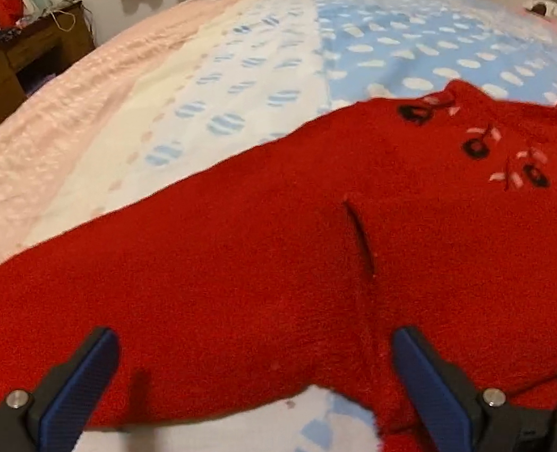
Check if the surface at column 399, row 87 is closer to camera than the surface at column 66, row 115. Answer yes or no.
Yes.
Of the surface at column 43, row 204 and the surface at column 386, row 276, which is a longer way from the camera?
The surface at column 43, row 204 is the more distant one.
Depth-wise, which is further back, the surface at column 211, row 45 or the surface at column 250, row 142?
The surface at column 211, row 45 is farther.
What's the depth of the surface at column 488, row 154 in this frame?
I'd say 18 cm.
Now find how far the surface at column 399, row 87 is from the surface at column 488, row 154.
I get 11 cm.
